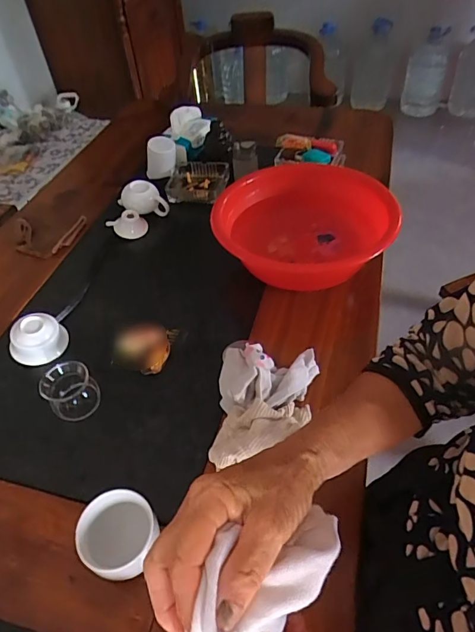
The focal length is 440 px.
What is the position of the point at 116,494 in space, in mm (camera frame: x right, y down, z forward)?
(-127, 187, 454)

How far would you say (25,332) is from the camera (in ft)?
2.123

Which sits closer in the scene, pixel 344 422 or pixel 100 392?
pixel 344 422

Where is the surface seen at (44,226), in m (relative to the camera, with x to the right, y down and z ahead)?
(-0.381, -0.178, 0.861)

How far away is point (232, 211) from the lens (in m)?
0.780

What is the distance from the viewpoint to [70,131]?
1510 mm

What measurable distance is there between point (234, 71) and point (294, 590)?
8.786 ft

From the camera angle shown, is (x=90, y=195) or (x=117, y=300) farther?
(x=90, y=195)

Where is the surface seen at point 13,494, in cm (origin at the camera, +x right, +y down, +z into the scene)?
(-26.8, 21.3, 52.0)

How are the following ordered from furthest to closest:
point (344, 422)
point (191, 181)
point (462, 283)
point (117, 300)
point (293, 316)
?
point (462, 283), point (191, 181), point (117, 300), point (293, 316), point (344, 422)

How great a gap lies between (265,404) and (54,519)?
277mm

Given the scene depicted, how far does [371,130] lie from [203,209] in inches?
19.99

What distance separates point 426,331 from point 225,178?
686 mm

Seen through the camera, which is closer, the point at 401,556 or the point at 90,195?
the point at 401,556

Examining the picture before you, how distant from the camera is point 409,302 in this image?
1.612m

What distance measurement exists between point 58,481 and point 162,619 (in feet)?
1.092

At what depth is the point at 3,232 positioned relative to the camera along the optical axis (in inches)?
33.08

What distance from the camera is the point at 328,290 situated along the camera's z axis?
0.720m

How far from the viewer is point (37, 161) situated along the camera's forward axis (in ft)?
4.557

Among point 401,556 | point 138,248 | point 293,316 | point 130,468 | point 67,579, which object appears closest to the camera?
point 401,556

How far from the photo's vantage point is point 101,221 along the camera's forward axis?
879mm

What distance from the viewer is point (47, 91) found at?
2218 mm

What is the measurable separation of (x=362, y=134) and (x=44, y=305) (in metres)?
0.833
